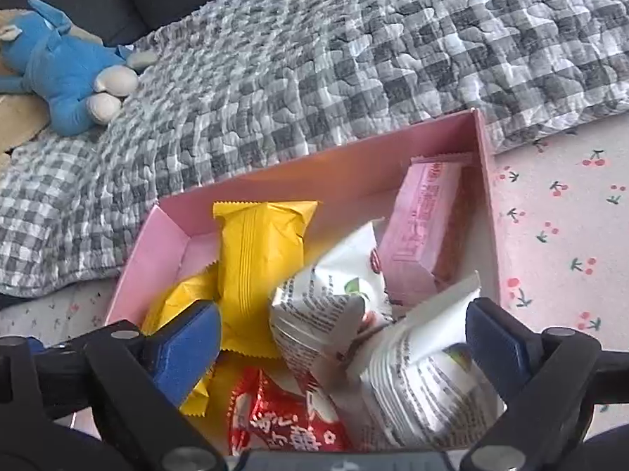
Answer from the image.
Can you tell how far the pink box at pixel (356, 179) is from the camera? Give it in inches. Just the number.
13.6
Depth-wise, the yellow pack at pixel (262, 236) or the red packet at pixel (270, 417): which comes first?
red packet
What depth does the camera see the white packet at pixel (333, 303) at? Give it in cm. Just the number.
22.8
